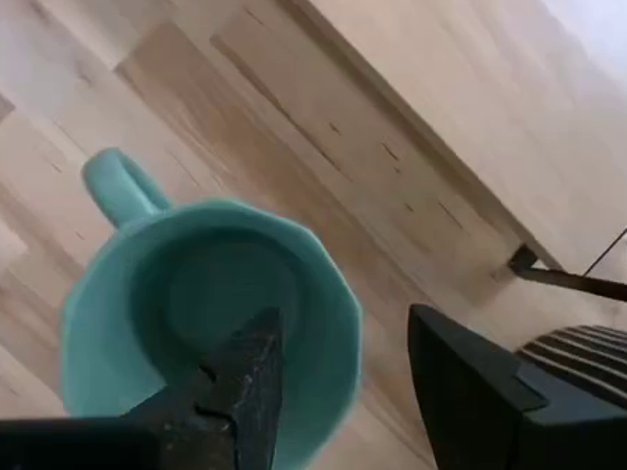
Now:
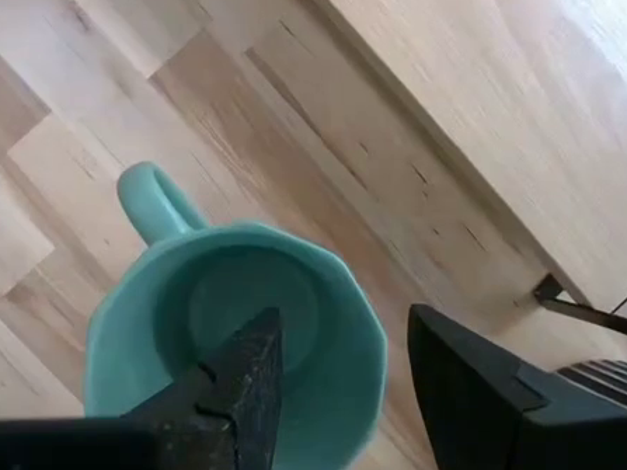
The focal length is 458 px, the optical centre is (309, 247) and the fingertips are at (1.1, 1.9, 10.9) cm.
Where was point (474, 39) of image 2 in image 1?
[435, 12]
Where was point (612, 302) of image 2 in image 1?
[583, 265]
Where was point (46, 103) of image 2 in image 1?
[10, 99]
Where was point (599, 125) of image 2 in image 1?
[562, 94]
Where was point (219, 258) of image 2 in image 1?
[194, 241]
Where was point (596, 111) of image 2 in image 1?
[558, 81]
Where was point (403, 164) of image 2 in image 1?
[374, 144]
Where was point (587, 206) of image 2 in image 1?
[554, 175]
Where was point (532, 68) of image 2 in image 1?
[493, 38]
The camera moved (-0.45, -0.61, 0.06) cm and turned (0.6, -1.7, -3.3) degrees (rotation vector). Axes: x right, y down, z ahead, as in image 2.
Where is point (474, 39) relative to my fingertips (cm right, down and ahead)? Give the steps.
In image 1: (435, 12)
Lens distortion: small, but there's too little parallax to triangulate reliably
Depth ≈ 18.4 cm
Right of the camera = (x - centre x) × depth / focal length = (474 - 309) × 18.4 / 458 = 6.6 cm
Down from the camera = (y - centre y) × depth / focal length = (39 - 247) × 18.4 / 458 = -8.4 cm
From the fingertips = (right, down, depth) - fingertips = (6.6, -8.4, 18.4) - (1.1, 1.9, 10.9) = (5.5, -10.3, 7.5) cm
If I closed now, would that point be between the fingertips? no
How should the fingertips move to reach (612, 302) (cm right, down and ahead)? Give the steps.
In image 1: (583, 265)
Lens distortion: small
Without the rotation = (583, 265) rotated by (-0.6, 1.7, 3.3) degrees = (600, 287)
Disparity in y = 287 - 302 = -15 px
Pixels from centre = 287 - 247 = 40 px
Depth = (focal length × move down - pixels from centre × move ahead) / disparity = (458 × (-0.61) - 40 × 0.06) / (-15) = (-279.38 - 2.4) / (-15) = -281.78 / (-15) = 18.8 cm
Right of the camera = (x - centre x) × depth / focal length = (612 - 309) × 18.8 / 458 = 12.4 cm
Down from the camera = (y - centre y) × depth / focal length = (302 - 247) × 18.8 / 458 = 2.3 cm
From the fingertips = (right, down, depth) - fingertips = (12.4, 2.3, 18.8) - (1.1, 1.9, 10.9) = (11.3, 0.4, 7.9) cm
If I closed now, would that point be between the fingertips? no
